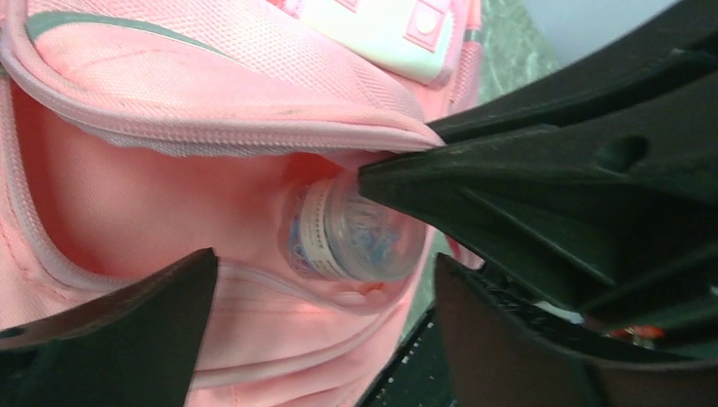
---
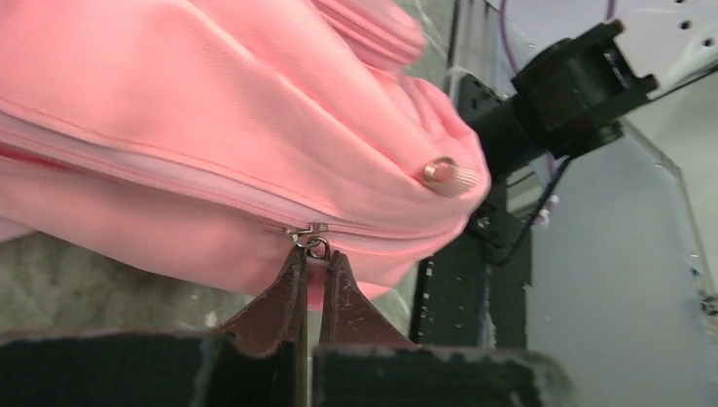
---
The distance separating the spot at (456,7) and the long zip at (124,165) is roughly 54.3 cm.
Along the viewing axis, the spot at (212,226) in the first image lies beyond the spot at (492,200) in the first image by 7.2 cm.
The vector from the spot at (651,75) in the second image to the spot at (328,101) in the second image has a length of 27.4 cm.
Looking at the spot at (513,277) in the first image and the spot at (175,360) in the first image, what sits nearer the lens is the spot at (175,360) in the first image.
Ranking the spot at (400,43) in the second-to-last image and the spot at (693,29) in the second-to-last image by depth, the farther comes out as the spot at (400,43) in the second-to-last image.
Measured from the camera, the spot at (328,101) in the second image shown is 12.9 cm away.
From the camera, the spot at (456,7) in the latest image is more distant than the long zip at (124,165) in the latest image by 44.7 cm.
